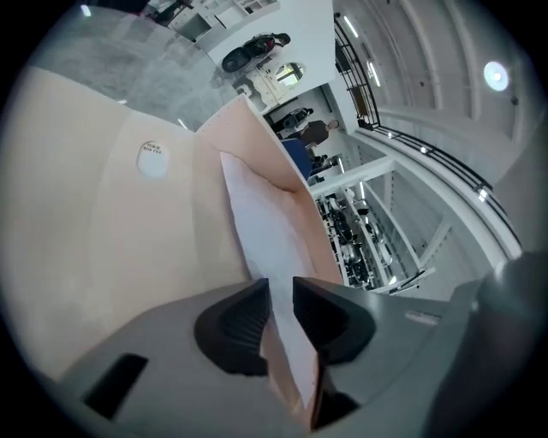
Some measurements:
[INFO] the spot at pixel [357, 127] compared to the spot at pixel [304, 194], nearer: spot at pixel [304, 194]
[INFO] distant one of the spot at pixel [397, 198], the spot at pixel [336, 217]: spot at pixel [397, 198]
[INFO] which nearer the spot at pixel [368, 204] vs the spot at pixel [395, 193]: spot at pixel [368, 204]
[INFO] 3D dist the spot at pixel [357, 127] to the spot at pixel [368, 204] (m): 3.03
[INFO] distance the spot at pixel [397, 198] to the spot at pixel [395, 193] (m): 0.14
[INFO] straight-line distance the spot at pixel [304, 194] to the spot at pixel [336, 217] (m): 1.94
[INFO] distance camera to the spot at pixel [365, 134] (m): 3.05
